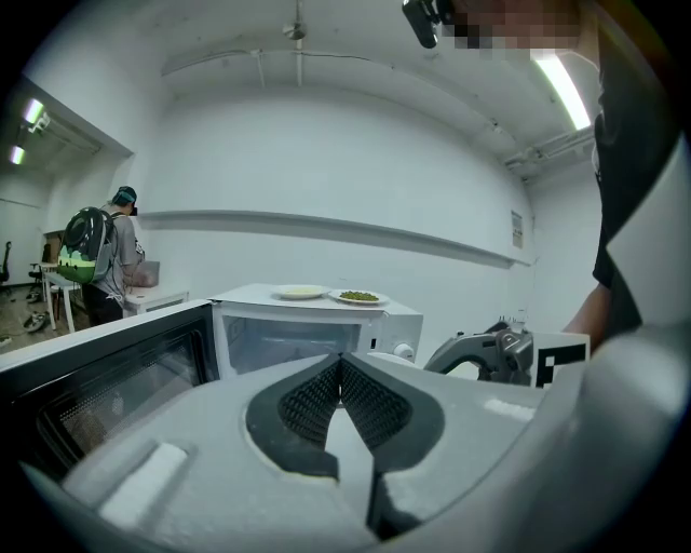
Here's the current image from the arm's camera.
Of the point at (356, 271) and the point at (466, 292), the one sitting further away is the point at (466, 292).
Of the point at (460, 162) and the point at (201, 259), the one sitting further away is the point at (460, 162).
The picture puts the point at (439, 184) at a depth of 1.47 metres.
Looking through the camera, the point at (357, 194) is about 1.33 metres away.
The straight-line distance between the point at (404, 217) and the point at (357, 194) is 0.47 metres.
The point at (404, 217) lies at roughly 1.41 metres from the camera.
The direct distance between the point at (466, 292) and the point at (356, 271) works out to 1.45 metres.
